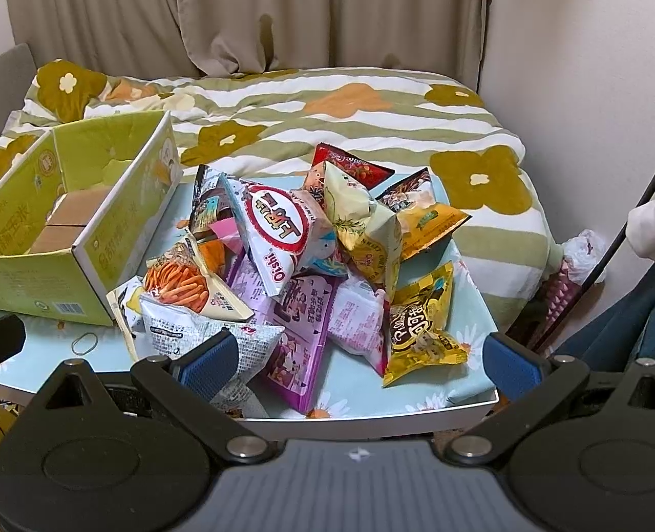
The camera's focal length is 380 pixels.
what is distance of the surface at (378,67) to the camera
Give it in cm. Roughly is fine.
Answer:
148 centimetres
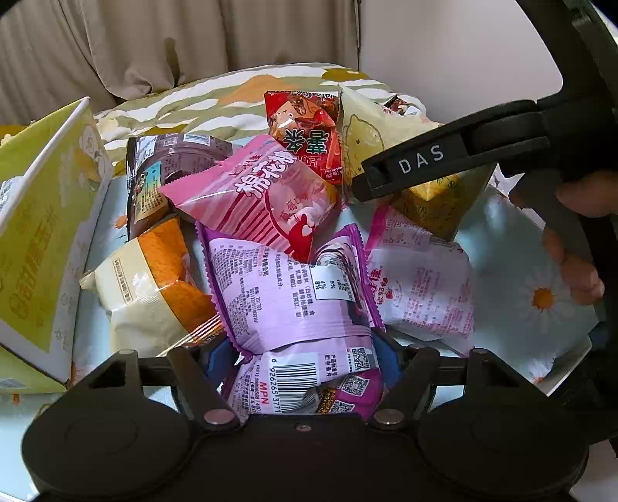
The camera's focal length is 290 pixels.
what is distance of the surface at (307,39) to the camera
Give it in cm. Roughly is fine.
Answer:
108 centimetres
